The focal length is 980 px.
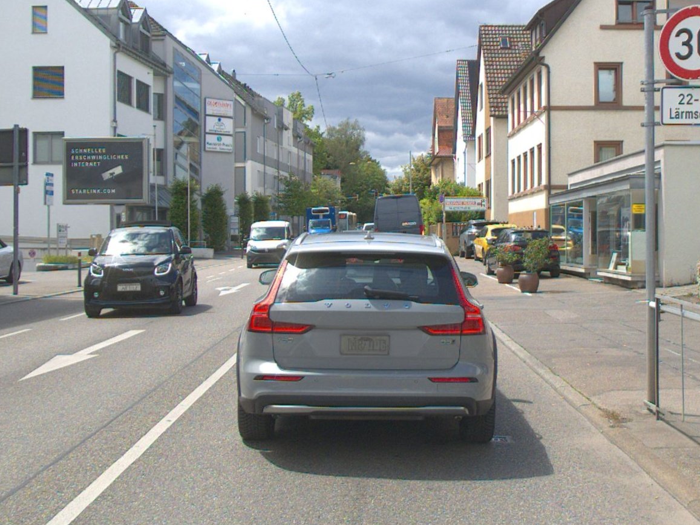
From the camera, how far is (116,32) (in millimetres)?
51660

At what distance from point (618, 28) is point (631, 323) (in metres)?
24.0

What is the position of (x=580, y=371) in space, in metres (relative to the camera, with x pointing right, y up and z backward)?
(2.47, -1.11, -10.39)

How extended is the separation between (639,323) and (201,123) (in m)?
49.1

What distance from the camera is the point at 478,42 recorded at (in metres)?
57.9

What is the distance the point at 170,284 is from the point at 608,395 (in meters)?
10.5

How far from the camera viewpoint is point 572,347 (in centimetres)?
1244

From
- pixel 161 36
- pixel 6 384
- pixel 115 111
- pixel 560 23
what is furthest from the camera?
pixel 161 36

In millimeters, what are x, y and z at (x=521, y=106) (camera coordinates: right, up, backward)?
(7578, 6603, -42831)

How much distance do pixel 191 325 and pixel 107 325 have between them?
5.14 ft

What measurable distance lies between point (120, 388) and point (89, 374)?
1.29m

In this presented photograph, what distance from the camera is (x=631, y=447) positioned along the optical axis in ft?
22.7

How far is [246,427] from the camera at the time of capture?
6.67 metres

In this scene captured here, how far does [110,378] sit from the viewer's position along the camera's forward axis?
1009 cm

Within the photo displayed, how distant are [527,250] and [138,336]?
38.0 ft

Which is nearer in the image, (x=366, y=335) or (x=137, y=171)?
(x=366, y=335)

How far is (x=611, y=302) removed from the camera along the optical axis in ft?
62.2

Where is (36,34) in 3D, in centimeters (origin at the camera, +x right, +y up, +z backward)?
(-1618, 1127, -5099)

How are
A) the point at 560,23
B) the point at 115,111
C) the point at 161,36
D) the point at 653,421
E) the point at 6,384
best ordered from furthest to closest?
the point at 161,36, the point at 115,111, the point at 560,23, the point at 6,384, the point at 653,421

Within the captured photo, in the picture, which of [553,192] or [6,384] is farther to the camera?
[553,192]

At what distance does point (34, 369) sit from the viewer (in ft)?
35.4

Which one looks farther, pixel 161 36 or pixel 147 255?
pixel 161 36

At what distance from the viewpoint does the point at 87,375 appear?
1034 centimetres
